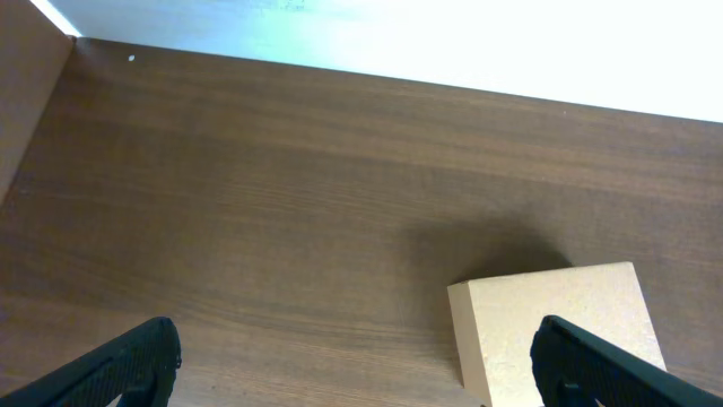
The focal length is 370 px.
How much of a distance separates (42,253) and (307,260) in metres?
0.377

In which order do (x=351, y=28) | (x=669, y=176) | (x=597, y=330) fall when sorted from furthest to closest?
(x=669, y=176), (x=351, y=28), (x=597, y=330)

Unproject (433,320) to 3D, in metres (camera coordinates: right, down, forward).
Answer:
(0.096, 0.158, 0.500)

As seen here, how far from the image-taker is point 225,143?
0.570 m

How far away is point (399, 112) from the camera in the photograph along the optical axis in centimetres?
59.2

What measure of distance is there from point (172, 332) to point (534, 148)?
0.595 m

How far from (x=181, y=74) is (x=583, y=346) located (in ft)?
2.226

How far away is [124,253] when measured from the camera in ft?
1.695

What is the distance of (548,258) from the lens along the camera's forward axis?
52.9 cm

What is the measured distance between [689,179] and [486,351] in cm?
46.3

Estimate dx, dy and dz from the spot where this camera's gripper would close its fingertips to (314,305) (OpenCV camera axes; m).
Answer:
(-0.065, 0.104, 0.406)

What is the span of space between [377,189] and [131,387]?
485mm

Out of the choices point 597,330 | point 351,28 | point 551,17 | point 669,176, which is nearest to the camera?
point 597,330

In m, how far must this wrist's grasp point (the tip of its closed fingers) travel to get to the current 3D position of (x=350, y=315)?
0.421

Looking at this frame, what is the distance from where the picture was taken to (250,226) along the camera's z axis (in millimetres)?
531

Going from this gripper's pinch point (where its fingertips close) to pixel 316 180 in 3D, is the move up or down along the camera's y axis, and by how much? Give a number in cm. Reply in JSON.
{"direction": "up", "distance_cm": 7.0}

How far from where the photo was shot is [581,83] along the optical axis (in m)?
0.558

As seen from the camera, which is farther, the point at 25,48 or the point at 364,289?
the point at 25,48

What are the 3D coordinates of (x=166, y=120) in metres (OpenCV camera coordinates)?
(-0.312, -0.134, 0.578)

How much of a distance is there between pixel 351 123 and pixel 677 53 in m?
0.450

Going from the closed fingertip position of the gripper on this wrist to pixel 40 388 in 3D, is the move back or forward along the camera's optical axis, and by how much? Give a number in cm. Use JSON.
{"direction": "back", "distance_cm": 3.6}

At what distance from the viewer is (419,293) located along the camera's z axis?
51.0cm

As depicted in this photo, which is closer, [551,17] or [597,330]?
[597,330]

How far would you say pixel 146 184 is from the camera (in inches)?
21.53

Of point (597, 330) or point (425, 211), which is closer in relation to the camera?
point (597, 330)

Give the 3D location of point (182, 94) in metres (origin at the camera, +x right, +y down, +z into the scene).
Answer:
(-0.294, -0.179, 0.593)

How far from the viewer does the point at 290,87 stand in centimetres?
60.1
